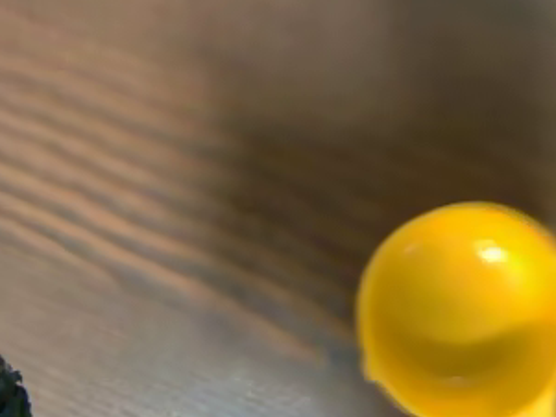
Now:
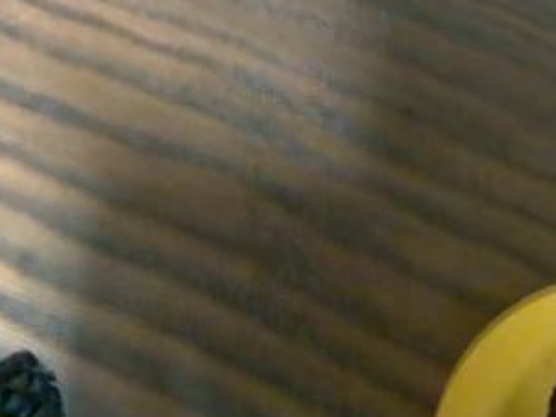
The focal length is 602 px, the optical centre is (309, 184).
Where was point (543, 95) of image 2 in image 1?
[426, 116]
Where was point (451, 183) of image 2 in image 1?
[374, 167]
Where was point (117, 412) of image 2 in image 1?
[186, 300]
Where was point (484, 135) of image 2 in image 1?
[392, 140]
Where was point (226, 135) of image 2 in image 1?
[244, 144]
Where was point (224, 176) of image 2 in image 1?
[244, 166]
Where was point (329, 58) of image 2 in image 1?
[303, 98]
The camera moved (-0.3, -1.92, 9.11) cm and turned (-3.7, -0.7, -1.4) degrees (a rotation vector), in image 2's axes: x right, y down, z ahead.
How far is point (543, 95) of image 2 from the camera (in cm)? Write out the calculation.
In image 1: (426, 116)
Lens distortion: small
Without the rotation = (426, 116) rotated by (3.7, 0.7, 1.4) degrees = (437, 79)
Shift in x = 437 − 543 = -106 px
Pixels from centre = 437 − 309 = 128 px
Depth = (focal length × move right − pixels from centre × move ahead) / shift = (602 × (-0.3) − 128 × 9.11) / (-106) = (-180.6 − 1166.08) / (-106) = -1346.68 / (-106) = 12.7 cm
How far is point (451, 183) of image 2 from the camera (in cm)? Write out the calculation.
In image 1: (374, 167)
Lens distortion: small
Without the rotation = (374, 167) rotated by (3.7, 0.7, 1.4) degrees = (383, 130)
Shift in x = 383 − 451 = -68 px
Pixels from centre = 383 − 309 = 74 px
Depth = (focal length × move right − pixels from centre × move ahead) / shift = (602 × (-0.3) − 74 × 9.11) / (-68) = (-180.6 − 674.14) / (-68) = -854.74 / (-68) = 12.6 cm
